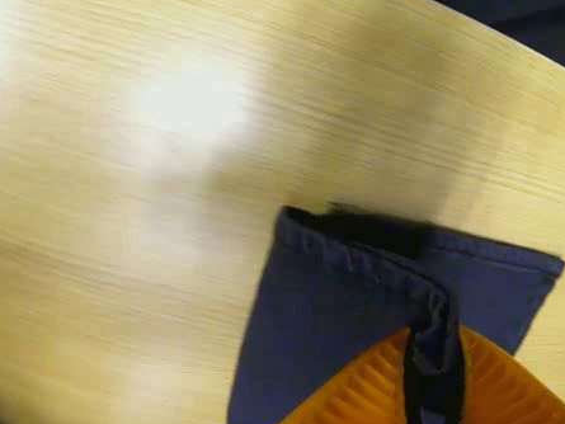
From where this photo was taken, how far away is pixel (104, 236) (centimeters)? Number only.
21.7
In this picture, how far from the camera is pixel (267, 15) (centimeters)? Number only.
17.9
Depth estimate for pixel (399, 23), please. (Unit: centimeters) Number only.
18.1
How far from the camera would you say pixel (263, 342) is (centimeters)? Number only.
23.5
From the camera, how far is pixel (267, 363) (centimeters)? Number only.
23.8
